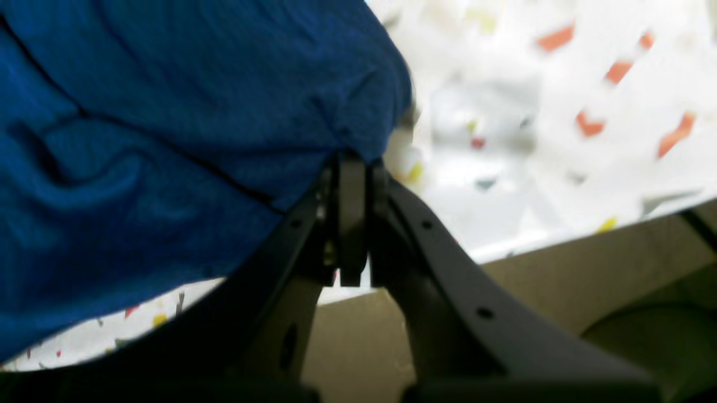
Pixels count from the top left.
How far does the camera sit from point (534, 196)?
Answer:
Approximately 13.3 centimeters.
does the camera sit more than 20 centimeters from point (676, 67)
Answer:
No.
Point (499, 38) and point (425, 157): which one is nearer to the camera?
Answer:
Point (499, 38).
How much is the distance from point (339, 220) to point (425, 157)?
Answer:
Approximately 6.1 centimeters.
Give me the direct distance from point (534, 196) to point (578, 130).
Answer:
Approximately 3.1 centimeters.
